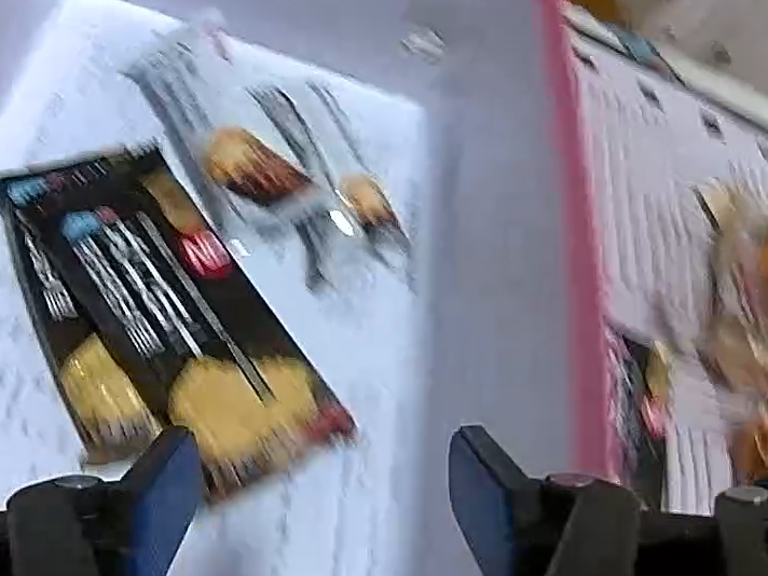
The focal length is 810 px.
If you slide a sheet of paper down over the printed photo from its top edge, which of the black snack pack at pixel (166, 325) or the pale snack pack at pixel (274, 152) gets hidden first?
the pale snack pack
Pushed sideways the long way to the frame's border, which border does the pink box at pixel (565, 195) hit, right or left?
left
